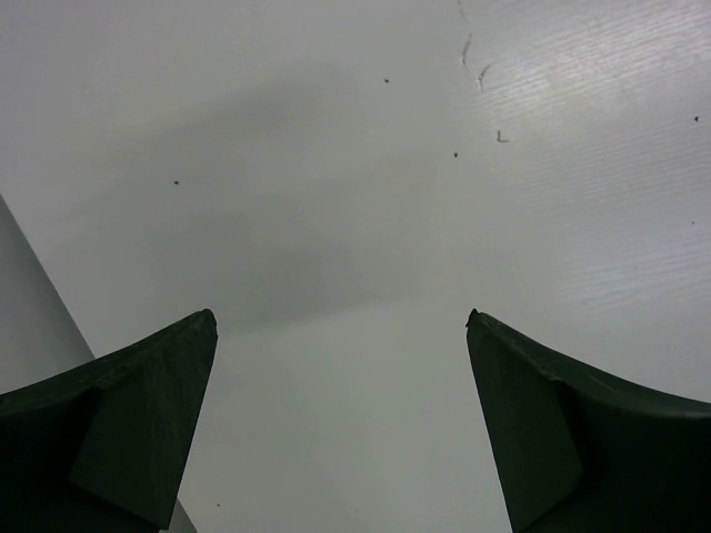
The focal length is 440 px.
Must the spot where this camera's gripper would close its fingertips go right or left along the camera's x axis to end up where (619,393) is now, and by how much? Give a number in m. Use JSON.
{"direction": "right", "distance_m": 0.053}

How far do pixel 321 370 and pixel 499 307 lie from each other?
144mm

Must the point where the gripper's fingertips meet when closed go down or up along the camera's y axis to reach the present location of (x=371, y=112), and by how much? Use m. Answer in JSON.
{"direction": "up", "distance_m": 0.115}

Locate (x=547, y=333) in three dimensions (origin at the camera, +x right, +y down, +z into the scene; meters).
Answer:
(0.133, 0.047, 0.308)

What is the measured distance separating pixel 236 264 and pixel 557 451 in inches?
10.78

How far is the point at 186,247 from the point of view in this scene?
1.056 ft

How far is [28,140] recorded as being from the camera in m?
0.310

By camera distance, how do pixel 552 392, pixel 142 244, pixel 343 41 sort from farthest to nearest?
pixel 142 244, pixel 343 41, pixel 552 392

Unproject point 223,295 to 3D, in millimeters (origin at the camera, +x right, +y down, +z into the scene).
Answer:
(-104, 22, 332)

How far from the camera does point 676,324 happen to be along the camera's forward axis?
0.964ft

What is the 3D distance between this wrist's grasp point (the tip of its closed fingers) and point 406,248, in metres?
0.159

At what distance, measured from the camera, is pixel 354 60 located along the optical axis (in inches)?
10.35

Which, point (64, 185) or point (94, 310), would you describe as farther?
point (94, 310)

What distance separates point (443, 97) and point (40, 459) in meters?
0.258

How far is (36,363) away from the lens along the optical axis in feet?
1.272

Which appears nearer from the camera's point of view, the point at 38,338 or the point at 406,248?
the point at 406,248

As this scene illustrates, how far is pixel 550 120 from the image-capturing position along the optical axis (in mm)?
260

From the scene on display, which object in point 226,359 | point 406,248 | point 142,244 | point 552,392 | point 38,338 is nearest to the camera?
point 552,392

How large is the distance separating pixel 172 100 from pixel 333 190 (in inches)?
4.79

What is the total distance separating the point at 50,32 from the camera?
0.281 meters

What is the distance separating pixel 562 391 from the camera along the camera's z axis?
0.266ft

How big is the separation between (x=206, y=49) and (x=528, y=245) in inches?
9.56

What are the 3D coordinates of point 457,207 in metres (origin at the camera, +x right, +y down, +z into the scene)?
(0.064, -0.039, 0.286)

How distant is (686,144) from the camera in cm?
25.5

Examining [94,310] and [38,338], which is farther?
[38,338]

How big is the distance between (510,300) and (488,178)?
8.7 centimetres

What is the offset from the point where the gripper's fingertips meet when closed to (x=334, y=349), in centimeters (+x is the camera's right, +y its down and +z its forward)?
(-1.2, 4.5, 18.6)
